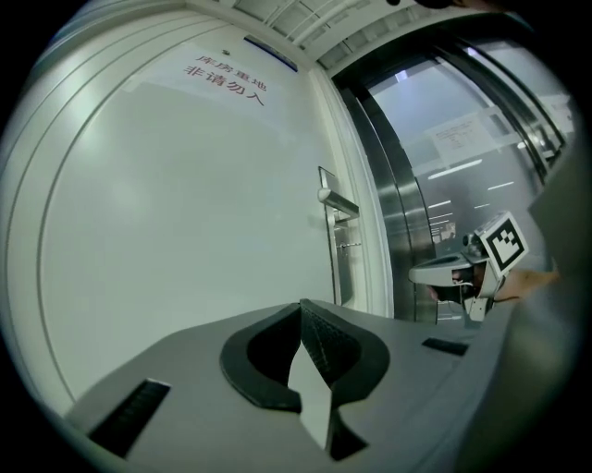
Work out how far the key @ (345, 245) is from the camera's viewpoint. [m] 0.312 m, roughly.
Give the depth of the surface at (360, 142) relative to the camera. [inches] Roughly 24.2 in.
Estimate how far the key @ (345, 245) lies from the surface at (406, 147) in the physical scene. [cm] Roughly 72.9 cm in a straight line.
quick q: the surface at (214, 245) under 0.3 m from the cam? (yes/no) Yes.
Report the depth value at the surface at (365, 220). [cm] 35.3 cm.
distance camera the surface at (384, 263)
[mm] Roughly 354 mm from the viewpoint.
